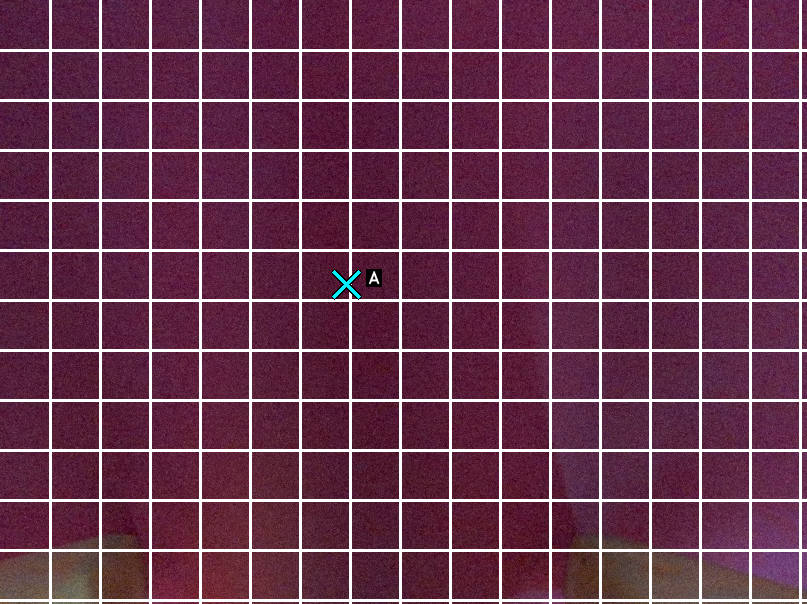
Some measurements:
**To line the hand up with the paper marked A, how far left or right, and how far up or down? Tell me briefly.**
I'd say 1 millimeter left and 42 millimeters up.

